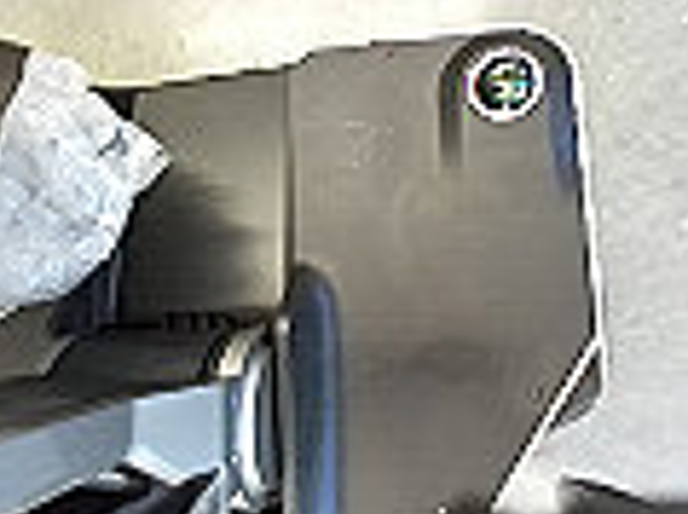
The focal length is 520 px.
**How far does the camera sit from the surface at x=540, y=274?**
Close to 384 millimetres.

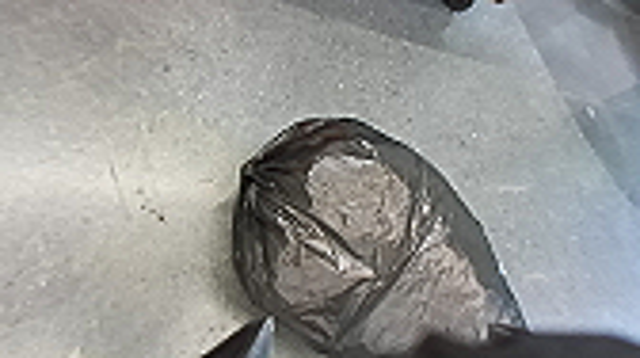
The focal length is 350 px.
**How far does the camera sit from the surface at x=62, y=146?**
Close to 451 millimetres.

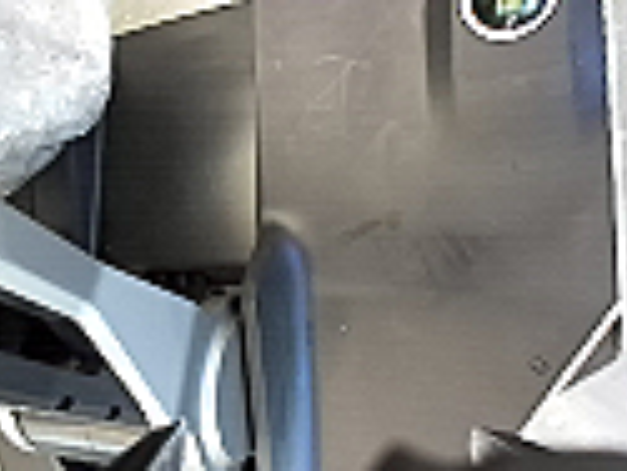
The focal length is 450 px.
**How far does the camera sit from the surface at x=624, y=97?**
Close to 515 millimetres.

